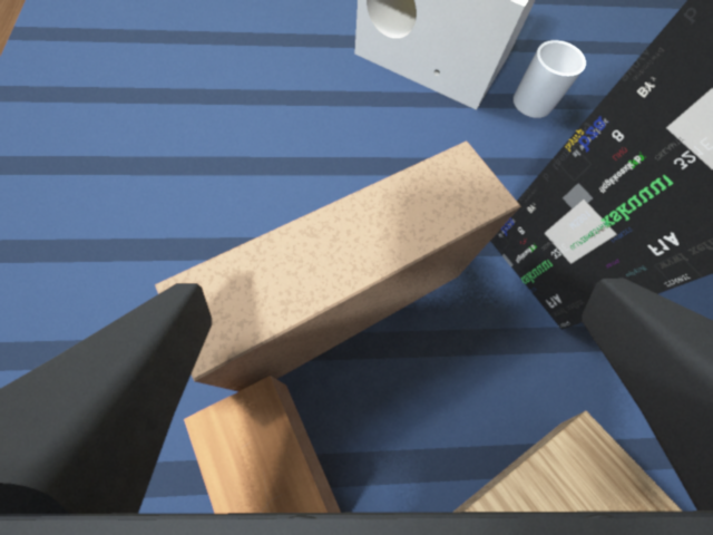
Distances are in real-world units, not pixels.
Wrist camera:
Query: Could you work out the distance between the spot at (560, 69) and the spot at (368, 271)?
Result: Approximately 23 centimeters.
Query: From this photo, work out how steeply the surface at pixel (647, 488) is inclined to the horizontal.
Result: Approximately 14°.
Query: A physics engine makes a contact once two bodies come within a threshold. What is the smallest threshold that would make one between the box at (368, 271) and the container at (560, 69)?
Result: Approximately 12 centimeters.
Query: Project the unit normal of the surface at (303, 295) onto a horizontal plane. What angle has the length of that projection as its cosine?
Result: Approximately 90°.
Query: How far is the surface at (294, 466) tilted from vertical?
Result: Approximately 90°.
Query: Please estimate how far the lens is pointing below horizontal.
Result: Approximately 68°.
